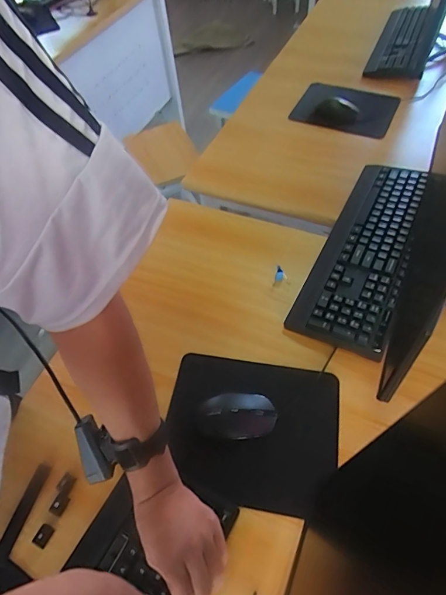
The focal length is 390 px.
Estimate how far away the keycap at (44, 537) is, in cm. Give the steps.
Edges: (49, 524), (36, 546)
Actual span: about 3.1 cm
Span in the image = sqrt((49 - 36)^2 + (546 - 524)^2) = 26 px
Distance = focal length * actual span / span in the image = 390 * 3.1 / 26 = 46.5 cm
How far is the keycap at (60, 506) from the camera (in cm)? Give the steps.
Edges: (65, 494), (53, 515)
Actual span: about 3.0 cm
Span in the image = sqrt((65 - 53)^2 + (515 - 494)^2) = 24 px
Distance = focal length * actual span / span in the image = 390 * 3.0 / 24 = 48.8 cm
